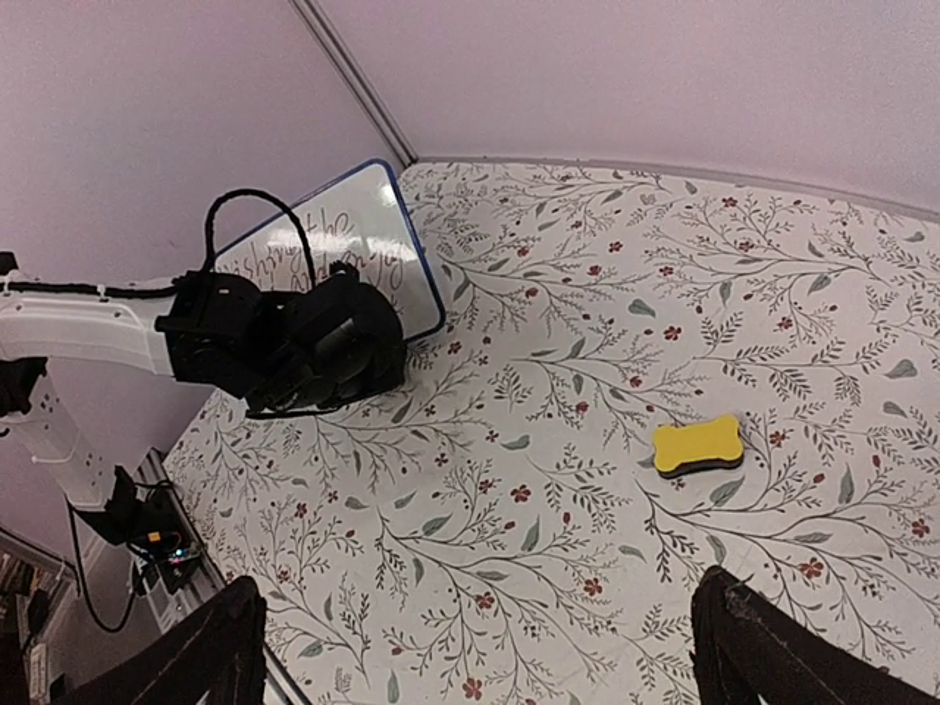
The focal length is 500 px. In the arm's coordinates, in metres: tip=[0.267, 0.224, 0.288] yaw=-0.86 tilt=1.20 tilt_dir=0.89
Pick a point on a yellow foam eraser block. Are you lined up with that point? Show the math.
Yellow foam eraser block: pixel (699, 447)
Where the gripper would land, going straight down: (653, 664)
Error right in the picture ≈ 0.065 m
Error up in the picture ≈ 0.147 m
Picture right, in the arm's axes = (cos(yaw), sin(yaw)) = (cos(-0.86), sin(-0.86)) = (0.652, -0.758)
Picture up, in the arm's axes = (-sin(yaw), cos(yaw)) = (0.758, 0.652)
Move = error right × picture right + error up × picture up = 0.065 × (0.652, -0.758) + 0.147 × (0.758, 0.652) = (0.154, 0.047) m
Target = tip + move = (0.267, 0.224) + (0.154, 0.047) = (0.421, 0.271) m
Length of the move = √(0.154² + 0.047²) = 0.161 m
Lined up (within 0.02 m)? 0.161 ≥ 0.02, so no
